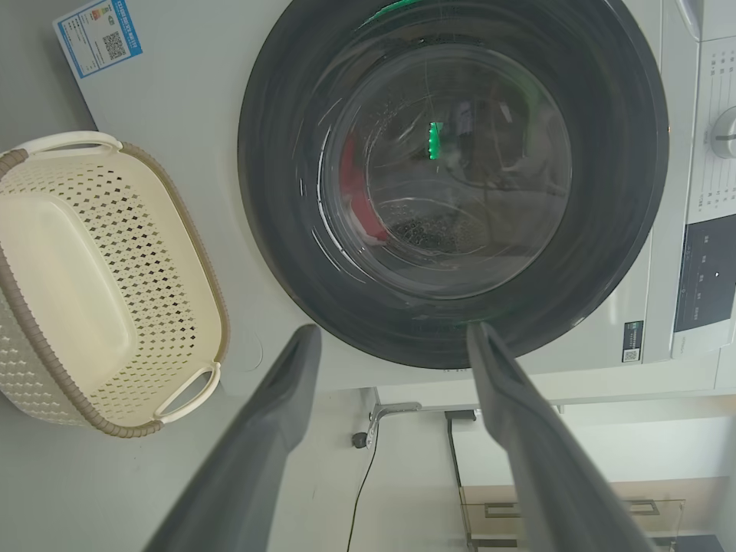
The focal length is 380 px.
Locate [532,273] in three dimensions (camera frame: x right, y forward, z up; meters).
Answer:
(0.186, 0.416, 0.003)

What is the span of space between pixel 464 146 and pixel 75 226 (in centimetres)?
45.0

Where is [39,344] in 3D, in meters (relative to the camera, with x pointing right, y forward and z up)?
(-0.233, 0.270, -0.049)

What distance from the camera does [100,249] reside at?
44.5 cm

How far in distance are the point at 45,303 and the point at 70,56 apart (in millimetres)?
273

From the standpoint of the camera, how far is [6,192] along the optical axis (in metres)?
0.360

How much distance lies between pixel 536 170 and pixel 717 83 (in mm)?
175

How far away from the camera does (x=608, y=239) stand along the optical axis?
367mm

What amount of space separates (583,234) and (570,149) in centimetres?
8.8

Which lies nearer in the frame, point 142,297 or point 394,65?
point 394,65

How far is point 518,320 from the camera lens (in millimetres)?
431

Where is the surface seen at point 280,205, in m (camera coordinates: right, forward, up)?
(-0.094, 0.412, 0.077)

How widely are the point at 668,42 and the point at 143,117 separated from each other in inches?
21.01

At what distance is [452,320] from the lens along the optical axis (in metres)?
0.453

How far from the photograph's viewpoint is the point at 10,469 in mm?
360

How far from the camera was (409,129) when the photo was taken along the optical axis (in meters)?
0.422

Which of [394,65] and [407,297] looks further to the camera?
[407,297]

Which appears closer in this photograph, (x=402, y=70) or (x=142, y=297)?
(x=402, y=70)

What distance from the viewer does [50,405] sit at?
12.09 inches

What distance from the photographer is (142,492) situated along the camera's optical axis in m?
0.500

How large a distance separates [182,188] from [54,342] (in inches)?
8.43
